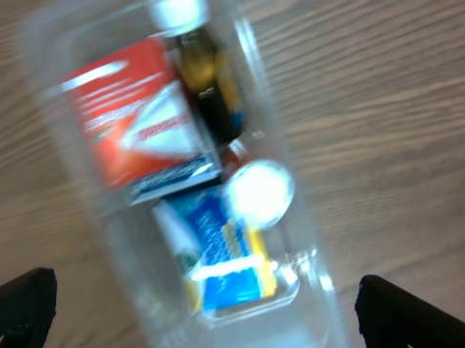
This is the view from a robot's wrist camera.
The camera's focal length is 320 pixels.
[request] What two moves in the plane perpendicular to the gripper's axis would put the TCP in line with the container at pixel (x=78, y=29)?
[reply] Move the gripper 4.5 inches to the left and 2.6 inches up.
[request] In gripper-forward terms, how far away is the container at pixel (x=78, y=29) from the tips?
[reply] Still 9.3 inches.
